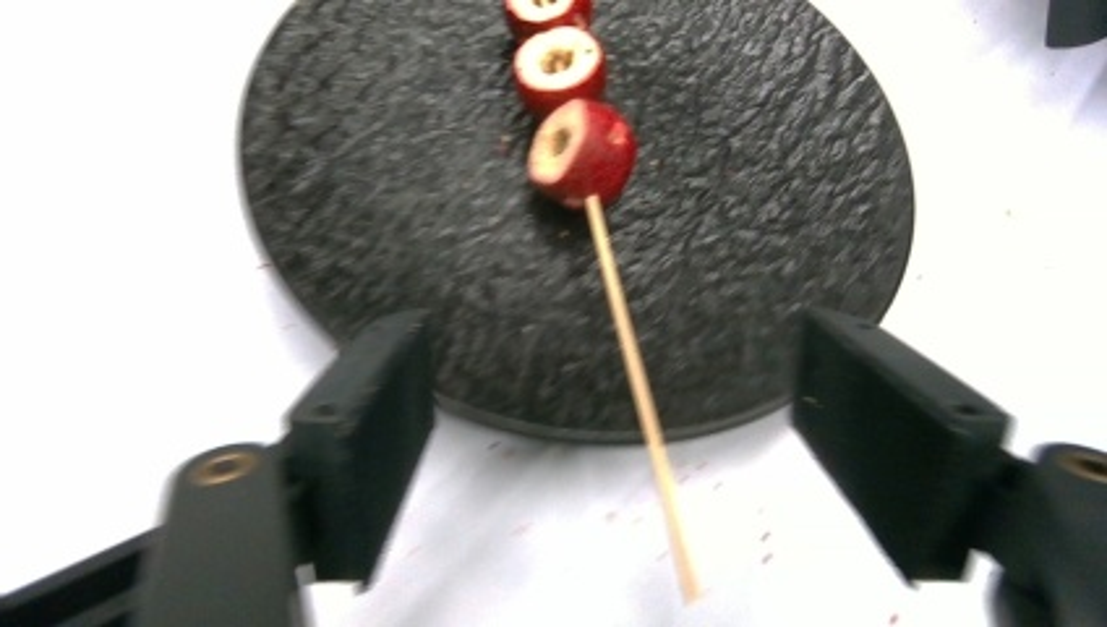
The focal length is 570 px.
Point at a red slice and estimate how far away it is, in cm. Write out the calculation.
Position in the image: (586, 147)
Endpoints: (558, 201), (606, 106)
Size in pixels = √((606 - 558)² + (201 - 106)²) = 106 px
Real size ≈ 3.1 cm
Depth = focal length · real size / size in pixels = 570 · 3.1 / 106 = 16.7 cm
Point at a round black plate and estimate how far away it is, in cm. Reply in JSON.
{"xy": [763, 215], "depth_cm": 18.1}
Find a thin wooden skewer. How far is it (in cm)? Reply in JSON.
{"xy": [612, 283], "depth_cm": 16.3}
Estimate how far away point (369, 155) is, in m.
0.17
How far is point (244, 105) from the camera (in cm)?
16.3
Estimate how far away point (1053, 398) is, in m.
0.18
